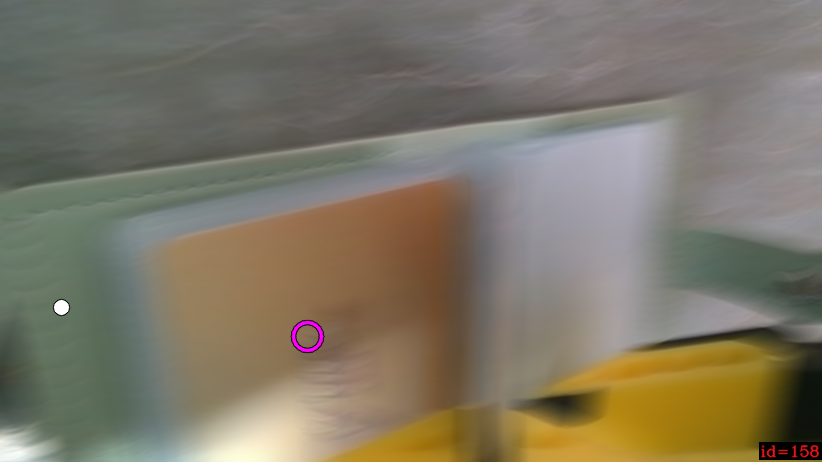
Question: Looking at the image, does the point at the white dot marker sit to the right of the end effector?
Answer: no

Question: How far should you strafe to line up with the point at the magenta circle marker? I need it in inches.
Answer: 1.3 inches to the left

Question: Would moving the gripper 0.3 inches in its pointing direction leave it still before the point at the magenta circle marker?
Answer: yes

